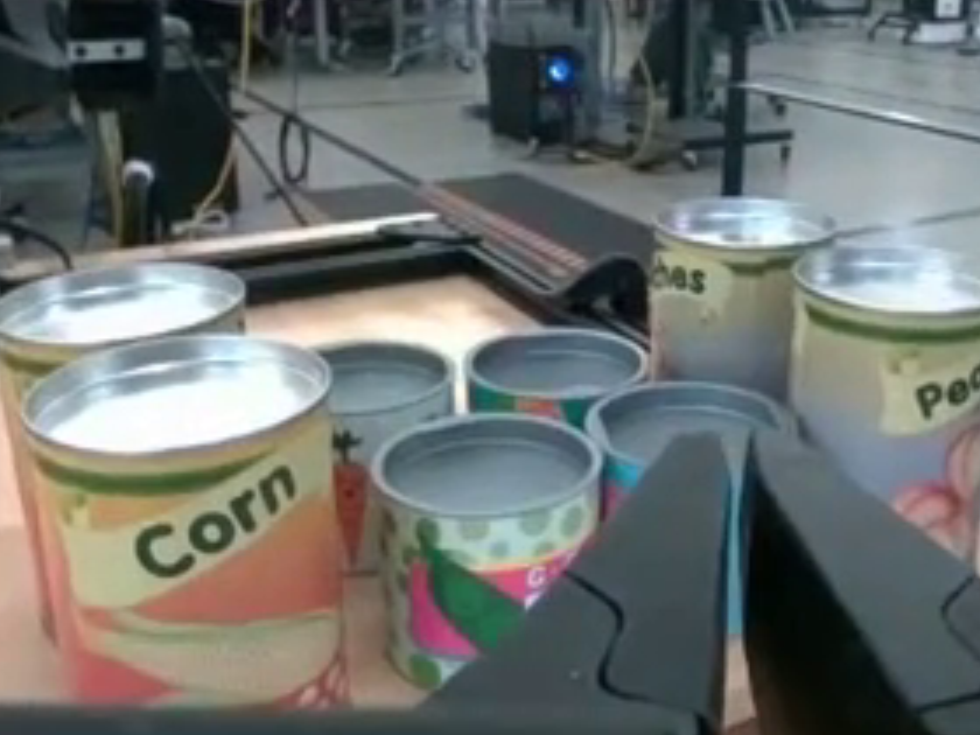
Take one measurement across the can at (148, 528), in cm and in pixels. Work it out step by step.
Physical size: about 6.6 cm
Opposite edges: (39, 538), (339, 512)
Size in the image = sqrt((339 - 39)^2 + (538 - 512)^2) = 301 px
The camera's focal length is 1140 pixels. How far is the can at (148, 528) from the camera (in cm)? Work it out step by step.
Depth = focal length * physical size / size in the image = 1140 * 6.6 / 301 = 25.0 cm
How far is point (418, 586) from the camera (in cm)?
30.8
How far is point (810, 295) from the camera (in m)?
0.35
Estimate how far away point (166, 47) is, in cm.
60.8
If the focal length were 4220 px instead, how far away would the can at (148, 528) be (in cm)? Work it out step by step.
Depth = focal length * physical size / size in the image = 4220 * 6.6 / 301 = 92.5 cm
